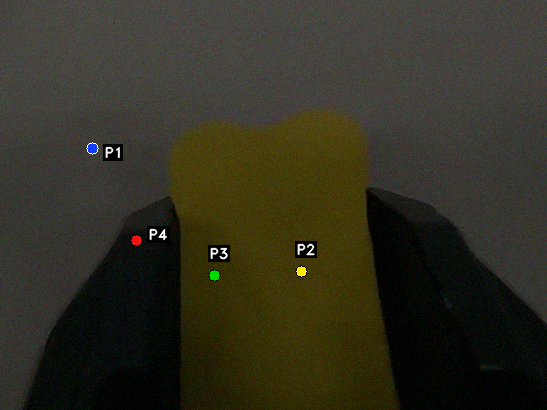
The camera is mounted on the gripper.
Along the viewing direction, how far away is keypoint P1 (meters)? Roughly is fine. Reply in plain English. 0.11 meters or so.
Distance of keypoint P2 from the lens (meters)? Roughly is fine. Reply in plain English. It's roughly 0.09 meters from the lens.
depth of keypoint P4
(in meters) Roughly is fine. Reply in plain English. About 0.08 meters from the camera.
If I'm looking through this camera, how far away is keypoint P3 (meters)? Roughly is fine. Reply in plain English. It's roughly 0.09 meters from the lens.
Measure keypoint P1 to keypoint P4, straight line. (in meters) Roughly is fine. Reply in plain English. Close to 0.04 meters.
